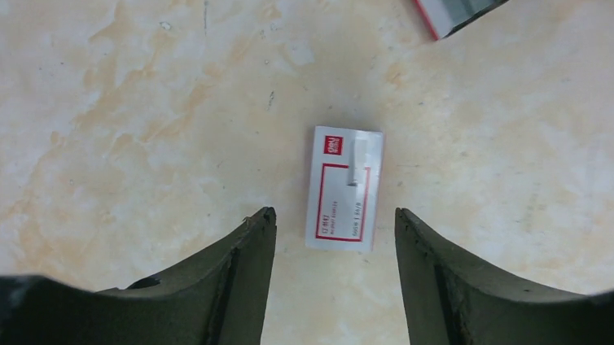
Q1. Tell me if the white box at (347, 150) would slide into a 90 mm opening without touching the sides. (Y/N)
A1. Y.

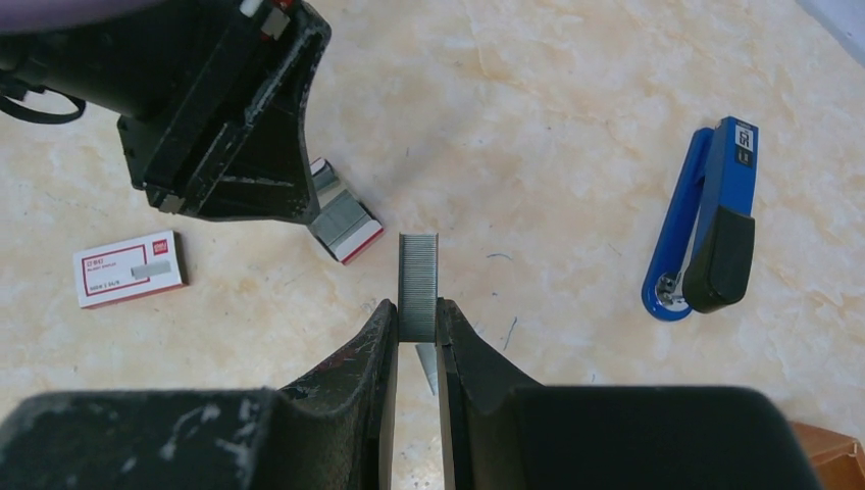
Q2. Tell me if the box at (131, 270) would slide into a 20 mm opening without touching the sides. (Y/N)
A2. N.

